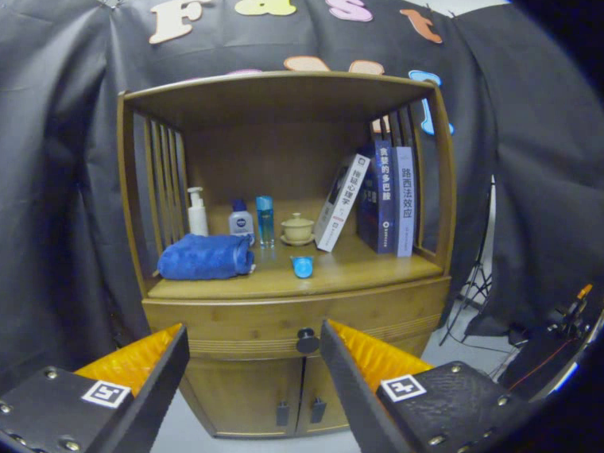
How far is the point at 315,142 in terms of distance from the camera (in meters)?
0.70

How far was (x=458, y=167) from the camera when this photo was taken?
86.2cm

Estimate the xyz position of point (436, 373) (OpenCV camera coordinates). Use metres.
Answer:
(0.056, 0.063, 0.075)

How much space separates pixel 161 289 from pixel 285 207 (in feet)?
1.42

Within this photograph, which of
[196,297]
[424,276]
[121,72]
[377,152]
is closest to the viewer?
[196,297]

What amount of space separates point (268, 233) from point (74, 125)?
2.327ft

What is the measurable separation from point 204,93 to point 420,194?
461 mm

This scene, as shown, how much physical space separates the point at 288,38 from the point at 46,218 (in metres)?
1.01

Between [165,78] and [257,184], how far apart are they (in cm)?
54.5

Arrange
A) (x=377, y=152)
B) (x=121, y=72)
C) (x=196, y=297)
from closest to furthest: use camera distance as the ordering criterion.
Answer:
(x=196, y=297)
(x=377, y=152)
(x=121, y=72)

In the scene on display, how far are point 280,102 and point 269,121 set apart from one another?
17.4 centimetres

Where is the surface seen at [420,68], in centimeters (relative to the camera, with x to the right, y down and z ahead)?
(52.4, -71.9, 78.5)

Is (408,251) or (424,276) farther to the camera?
(408,251)

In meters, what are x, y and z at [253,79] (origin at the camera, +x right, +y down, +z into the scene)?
(-0.065, -0.264, 0.342)

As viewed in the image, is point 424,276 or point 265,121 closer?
point 424,276

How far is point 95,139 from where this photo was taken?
1.896 ft

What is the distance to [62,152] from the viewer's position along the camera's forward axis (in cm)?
47.2

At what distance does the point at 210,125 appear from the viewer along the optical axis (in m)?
0.59

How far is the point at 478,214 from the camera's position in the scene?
94.4 centimetres

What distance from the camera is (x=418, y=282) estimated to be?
1.343ft

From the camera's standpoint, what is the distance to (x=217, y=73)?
0.68 meters

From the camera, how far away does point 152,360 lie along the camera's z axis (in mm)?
90
